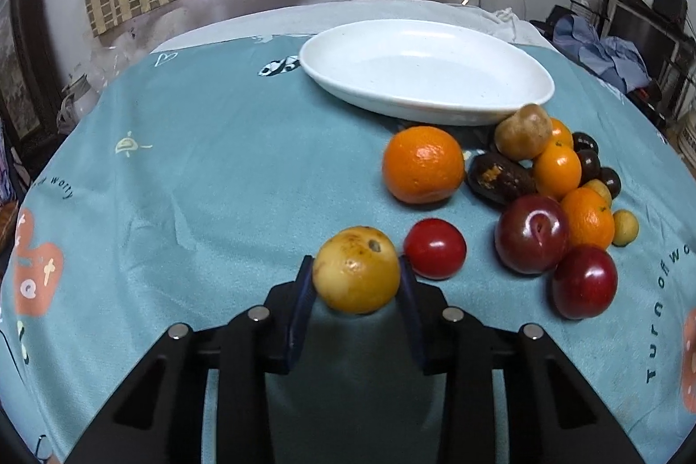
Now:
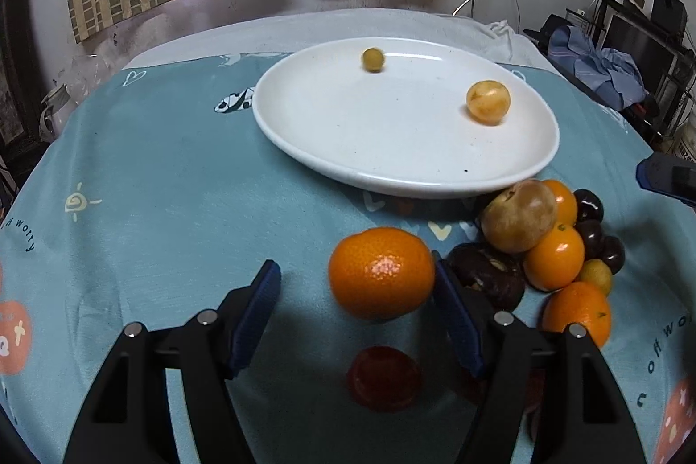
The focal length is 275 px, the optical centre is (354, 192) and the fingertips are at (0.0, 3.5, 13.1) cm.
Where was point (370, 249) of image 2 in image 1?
[417, 140]
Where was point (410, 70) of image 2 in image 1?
[427, 45]
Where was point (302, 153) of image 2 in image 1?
[351, 88]
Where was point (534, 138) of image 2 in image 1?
[534, 85]
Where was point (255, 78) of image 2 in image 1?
[291, 51]
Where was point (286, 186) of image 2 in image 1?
[332, 121]
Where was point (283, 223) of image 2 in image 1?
[333, 146]
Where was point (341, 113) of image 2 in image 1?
[373, 73]
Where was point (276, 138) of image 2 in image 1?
[326, 81]
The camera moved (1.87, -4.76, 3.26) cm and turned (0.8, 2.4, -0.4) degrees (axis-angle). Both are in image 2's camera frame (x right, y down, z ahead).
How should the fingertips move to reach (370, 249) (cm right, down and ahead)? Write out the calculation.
Same point in image 1: (417, 140)
Lens distortion: small
Corrected for the turn = (417, 140) rotated by (-0.8, -2.4, 0.4) degrees = (405, 145)
Disparity in y = 145 - 249 = -104 px
Pixels from centre = 145 - 192 = -47 px
Depth = (focal length * move down - pixels from centre * move ahead) / disparity = (275 * (-4.76) - (-47) * 3.26) / (-104) = (-1309 - (-153.22)) / (-104) = -1155.78 / (-104) = 11.1 cm
Right of the camera = (x - centre x) * depth / focal length = (370 - 354) * 11.1 / 275 = 0.6 cm
Down from the camera = (y - centre y) * depth / focal length = (249 - 192) * 11.1 / 275 = 2.3 cm
From the fingertips = (right, down, depth) - fingertips = (0.6, 2.3, 11.1) - (0.0, 3.5, 13.1) = (0.6, -1.2, -2.0) cm
Between the fingers? maybe
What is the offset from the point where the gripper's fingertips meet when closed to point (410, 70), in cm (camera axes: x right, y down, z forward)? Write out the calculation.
Same point in image 1: (427, 45)
Lens distortion: too large to triangulate
Estimated depth ≈ 28.4 cm
Right of the camera ≈ 6.3 cm
Down from the camera ≈ -13.8 cm
From the fingertips = (right, down, depth) - fingertips = (6.3, -13.8, 28.4) - (0.0, 3.5, 13.1) = (6.3, -17.3, 15.3) cm
Between the fingers? no
